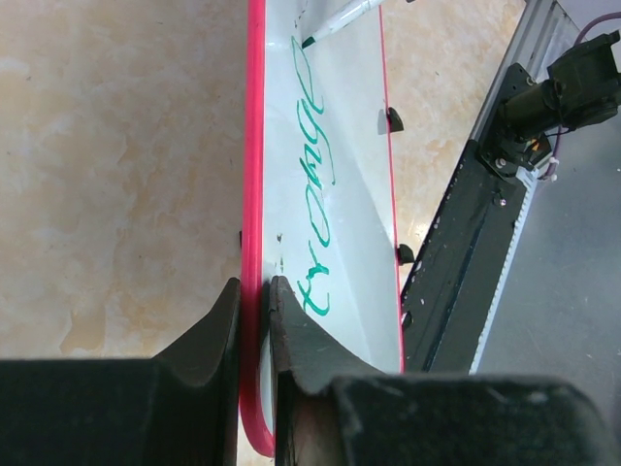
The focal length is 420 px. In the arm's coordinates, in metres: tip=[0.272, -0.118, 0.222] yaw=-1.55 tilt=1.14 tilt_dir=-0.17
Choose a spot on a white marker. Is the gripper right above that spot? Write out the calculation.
White marker: pixel (334, 24)
Spot straight below the gripper: (157, 313)
Error right in the image ~ 0.043 m
Error up in the image ~ 0.128 m
Image right, in the arm's axes = (cos(yaw), sin(yaw)) = (cos(-1.55), sin(-1.55)) = (0.021, -1.000)
Image up, in the arm's axes = (-sin(yaw), cos(yaw)) = (1.000, 0.021)
Move = error right * image right + error up * image up = 0.043 * (0.021, -1.000) + 0.128 * (1.000, 0.021) = (0.129, -0.040) m
Goal = tip + move = (0.272, -0.118) + (0.129, -0.040) = (0.401, -0.158) m
Length of the move = sqrt(0.129**2 + (-0.040)**2) = 0.135 m
Lined up (within 0.02 m)? 0.135 >= 0.02, so no
